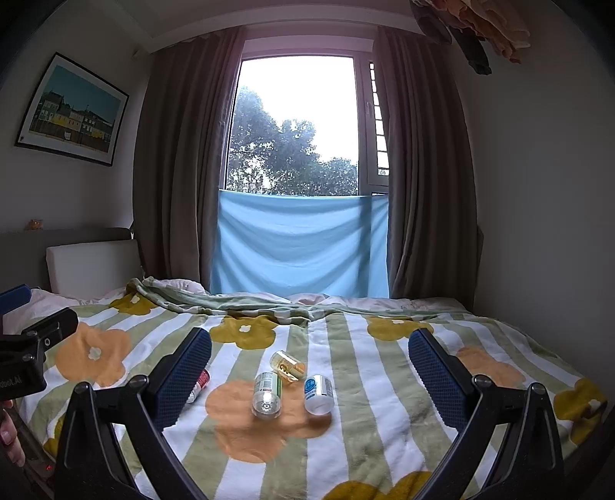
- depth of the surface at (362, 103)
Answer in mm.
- 1231 millimetres
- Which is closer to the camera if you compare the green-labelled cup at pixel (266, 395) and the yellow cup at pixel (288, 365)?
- the green-labelled cup
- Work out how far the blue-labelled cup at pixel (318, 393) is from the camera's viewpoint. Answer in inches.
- 14.9 inches
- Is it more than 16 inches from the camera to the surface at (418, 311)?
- yes
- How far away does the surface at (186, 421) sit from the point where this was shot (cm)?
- 31.1 centimetres
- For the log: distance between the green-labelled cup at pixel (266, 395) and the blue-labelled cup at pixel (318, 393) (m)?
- 0.096 metres
